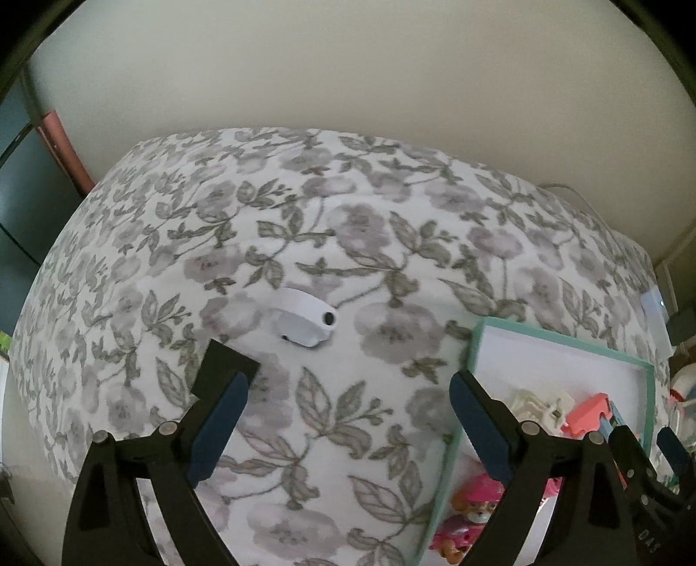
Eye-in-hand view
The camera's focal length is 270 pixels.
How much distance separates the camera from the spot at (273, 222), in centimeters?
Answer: Roughly 29.1 centimeters from the viewpoint.
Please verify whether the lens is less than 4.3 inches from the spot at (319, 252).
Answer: no
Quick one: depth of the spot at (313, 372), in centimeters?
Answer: Roughly 21.6 centimeters.
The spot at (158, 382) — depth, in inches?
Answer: 8.3 inches or so.
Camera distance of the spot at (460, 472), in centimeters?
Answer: Roughly 16.8 centimeters.
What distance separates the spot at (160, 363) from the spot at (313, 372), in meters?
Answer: Estimated: 0.162 meters.
